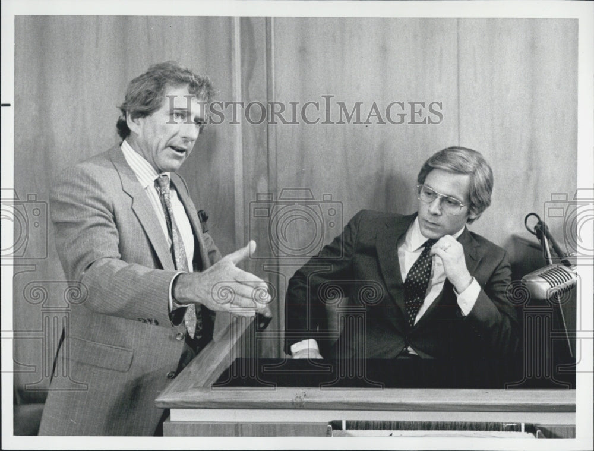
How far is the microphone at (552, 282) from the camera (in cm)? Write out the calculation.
Edge pixels: (526, 288), (574, 268)
Actual size parallel to the image plane ≈ 17.4 cm
Size in the image = sqrt((574 - 526)^2 + (288 - 268)^2) = 52 px
Focal length ≈ 670 px
Depth = focal length * actual size / size in the image = 670 * 17.4 / 52 = 224.2 cm
